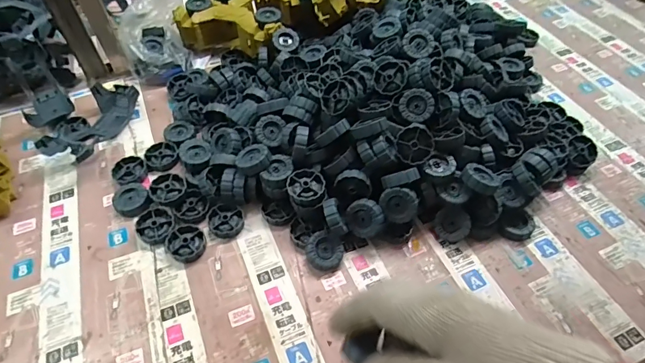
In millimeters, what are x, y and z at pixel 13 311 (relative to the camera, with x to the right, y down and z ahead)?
(-298, 125, 399)

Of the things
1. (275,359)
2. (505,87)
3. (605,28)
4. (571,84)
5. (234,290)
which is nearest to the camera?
(275,359)

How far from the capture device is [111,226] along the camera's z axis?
45.4 cm

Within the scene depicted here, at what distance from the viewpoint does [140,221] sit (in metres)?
0.445

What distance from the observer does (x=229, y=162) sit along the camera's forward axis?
456 mm

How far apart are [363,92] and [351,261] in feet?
0.613

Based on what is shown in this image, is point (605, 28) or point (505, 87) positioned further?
point (605, 28)

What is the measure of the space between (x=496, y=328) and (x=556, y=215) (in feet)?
0.902

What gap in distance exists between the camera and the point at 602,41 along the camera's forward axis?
0.673 m

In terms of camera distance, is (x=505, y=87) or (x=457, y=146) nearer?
(x=457, y=146)

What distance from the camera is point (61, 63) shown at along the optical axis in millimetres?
611

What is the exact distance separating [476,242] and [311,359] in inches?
8.49

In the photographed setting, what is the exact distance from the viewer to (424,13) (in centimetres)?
56.2

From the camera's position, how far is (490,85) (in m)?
0.521

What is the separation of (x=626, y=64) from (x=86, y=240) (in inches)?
30.95

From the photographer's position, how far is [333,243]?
1.415 ft

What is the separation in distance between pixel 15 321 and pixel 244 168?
0.260 m

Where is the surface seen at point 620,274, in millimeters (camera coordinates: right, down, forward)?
(304, 95, 421)

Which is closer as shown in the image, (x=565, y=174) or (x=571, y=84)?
(x=565, y=174)

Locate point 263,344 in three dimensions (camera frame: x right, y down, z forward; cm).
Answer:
(-5.4, 14.9, 37.8)

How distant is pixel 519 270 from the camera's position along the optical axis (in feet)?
1.410

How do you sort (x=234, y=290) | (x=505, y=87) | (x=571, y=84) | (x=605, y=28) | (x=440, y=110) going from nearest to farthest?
(x=234, y=290), (x=440, y=110), (x=505, y=87), (x=571, y=84), (x=605, y=28)

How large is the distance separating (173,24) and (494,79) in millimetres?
474
